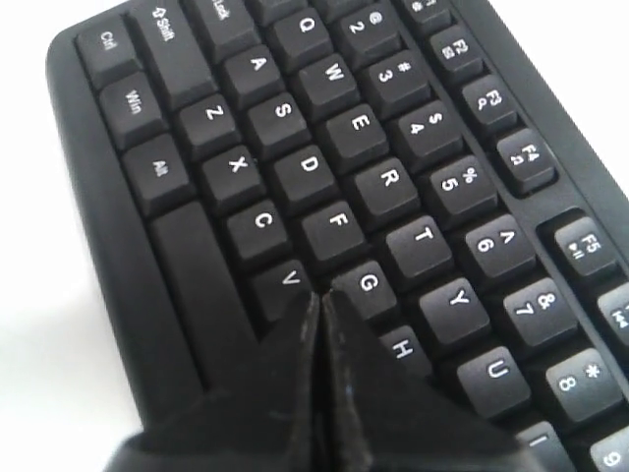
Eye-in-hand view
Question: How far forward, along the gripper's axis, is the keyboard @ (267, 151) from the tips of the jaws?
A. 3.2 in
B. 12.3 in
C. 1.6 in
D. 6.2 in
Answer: C

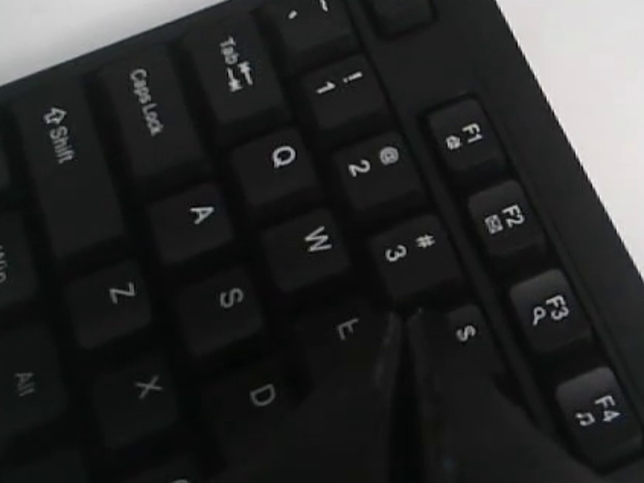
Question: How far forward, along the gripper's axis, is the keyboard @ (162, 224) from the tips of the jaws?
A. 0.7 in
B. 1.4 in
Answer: B

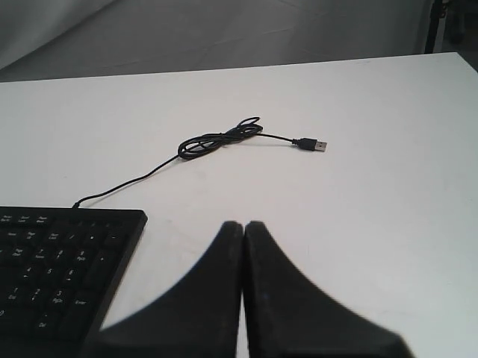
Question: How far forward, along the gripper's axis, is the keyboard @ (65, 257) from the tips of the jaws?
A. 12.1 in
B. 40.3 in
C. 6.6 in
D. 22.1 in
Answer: C

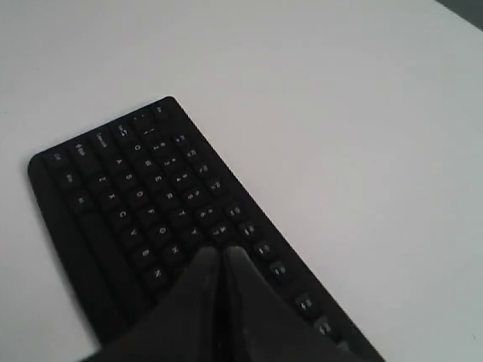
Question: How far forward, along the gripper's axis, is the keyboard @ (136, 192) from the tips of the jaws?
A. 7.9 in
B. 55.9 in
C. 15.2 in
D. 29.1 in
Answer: A

